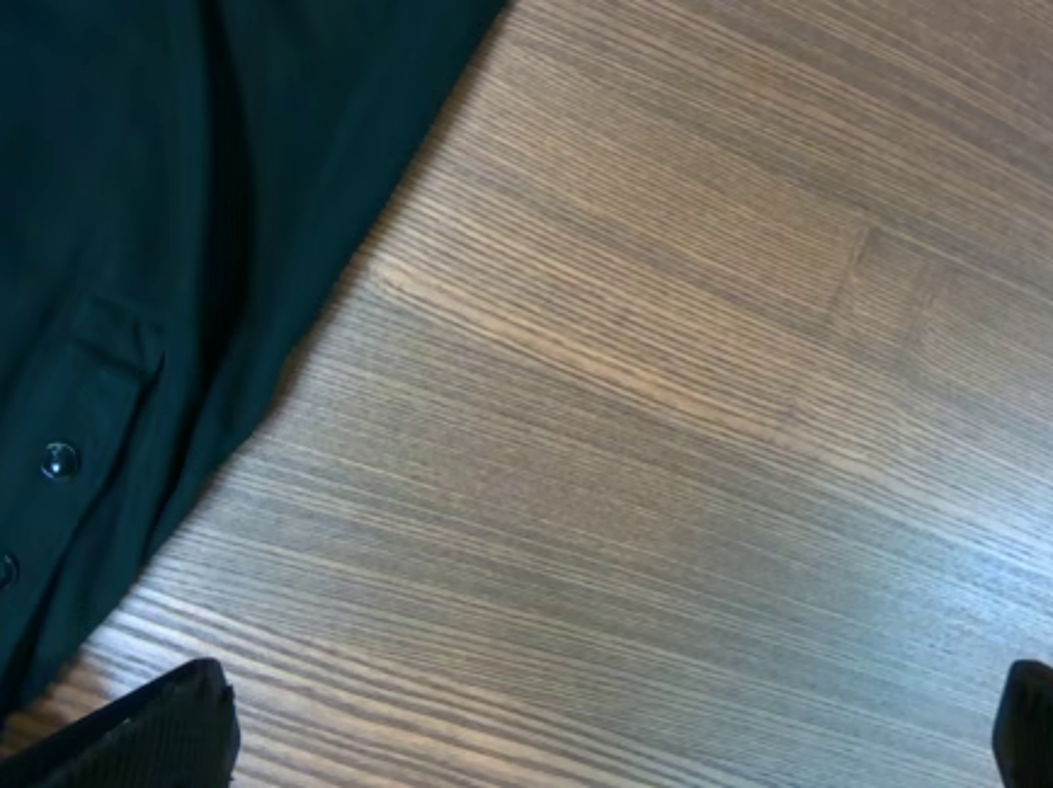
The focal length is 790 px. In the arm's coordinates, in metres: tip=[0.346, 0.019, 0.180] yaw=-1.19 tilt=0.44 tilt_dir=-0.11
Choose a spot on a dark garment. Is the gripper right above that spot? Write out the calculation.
Dark garment: at (132, 144)
Going straight down, the gripper lands at: (504, 474)
Offset right in the image ≈ -0.114 m
Offset up in the image ≈ 0.106 m
Image right, in the arm's axes = (cos(yaw), sin(yaw)) = (cos(-1.19), sin(-1.19)) = (0.372, -0.928)
Image up, in the arm's axes = (-sin(yaw), cos(yaw)) = (0.928, 0.372)
Move = offset right × image right + offset up × image up = -0.114 × (0.372, -0.928) + 0.106 × (0.928, 0.372) = (0.056, 0.145) m
Goal = tip + move = (0.346, 0.019) + (0.056, 0.145) = (0.402, 0.164) m
Distance to move = √(0.056² + 0.145²) = 0.155 m
Lined up (within 0.02 m)? 0.155 ≥ 0.02, so no
